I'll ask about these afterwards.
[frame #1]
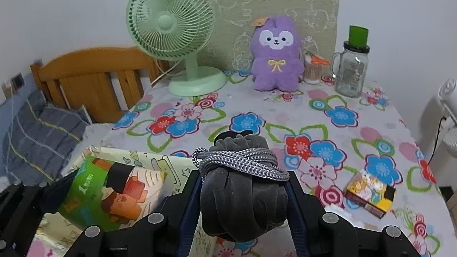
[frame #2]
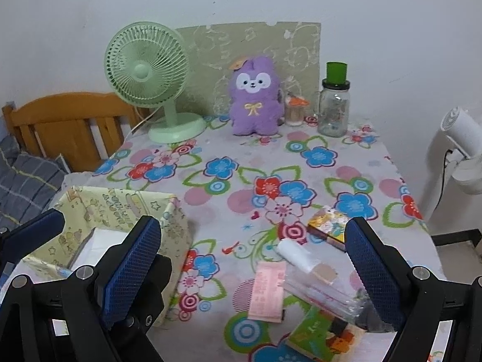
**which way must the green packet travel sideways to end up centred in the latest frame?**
left

